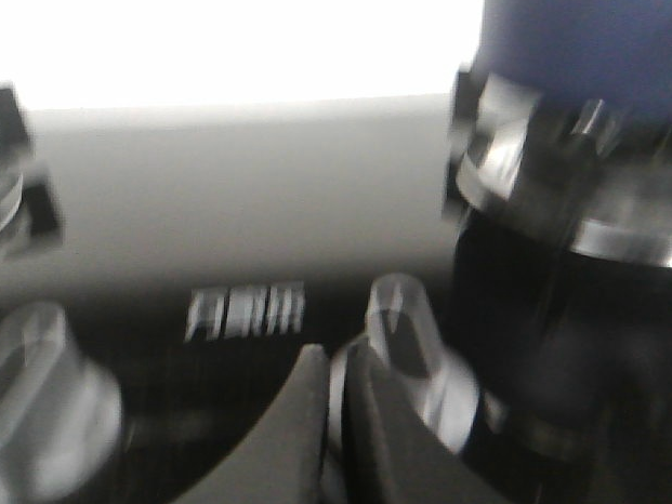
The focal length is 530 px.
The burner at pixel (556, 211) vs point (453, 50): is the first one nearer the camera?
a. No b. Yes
b
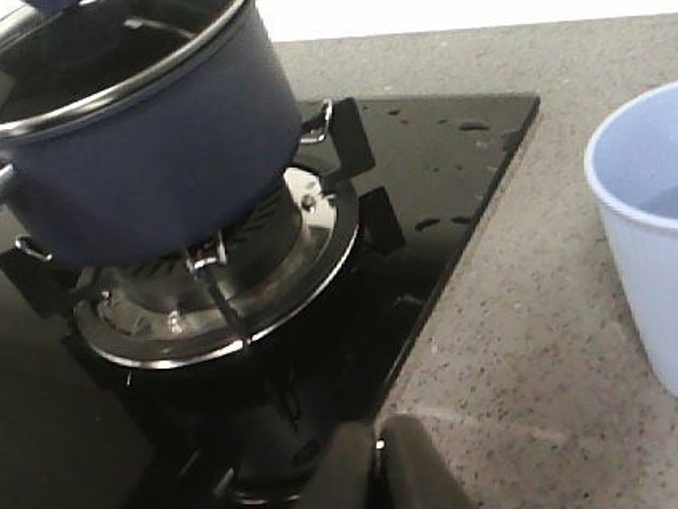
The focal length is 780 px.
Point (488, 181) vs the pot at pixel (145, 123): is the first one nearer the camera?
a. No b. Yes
a
